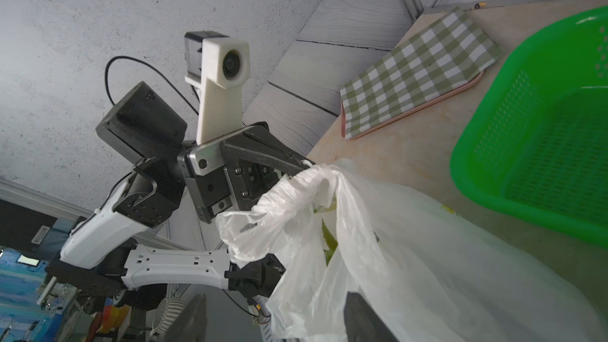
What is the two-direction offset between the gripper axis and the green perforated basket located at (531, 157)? 35.2 cm to the right, then 4.3 cm down
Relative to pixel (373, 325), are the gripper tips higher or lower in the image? higher
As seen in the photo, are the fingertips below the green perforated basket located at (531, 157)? yes
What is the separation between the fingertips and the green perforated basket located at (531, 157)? 42.5 cm
